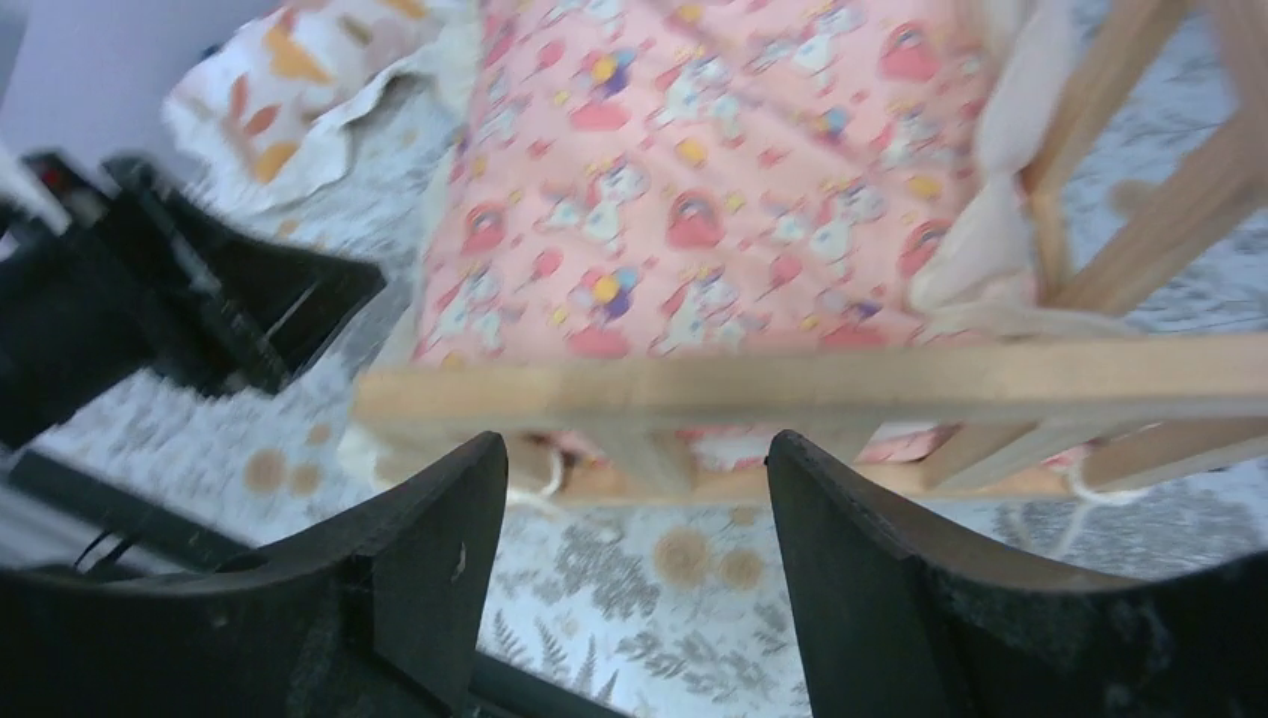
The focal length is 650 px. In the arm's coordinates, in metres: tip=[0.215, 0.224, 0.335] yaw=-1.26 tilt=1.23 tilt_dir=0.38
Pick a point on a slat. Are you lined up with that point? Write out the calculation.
Slat: at (1204, 201)
Going straight down, the gripper lands at: (728, 552)
Error right in the image ≈ 0.185 m
Error up in the image ≈ 0.096 m
Image right, in the arm's axes = (cos(yaw), sin(yaw)) = (cos(-1.26), sin(-1.26)) = (0.306, -0.952)
Image up, in the arm's axes = (-sin(yaw), cos(yaw)) = (0.952, 0.306)
Move = error right × image right + error up × image up = 0.185 × (0.306, -0.952) + 0.096 × (0.952, 0.306) = (0.148, -0.147) m
New position = tip + move = (0.215, 0.224) + (0.148, -0.147) = (0.363, 0.077) m
Length of the move = √(0.148² + (-0.147)²) = 0.209 m
Lined up (within 0.02 m)? 0.209 ≥ 0.02, so no
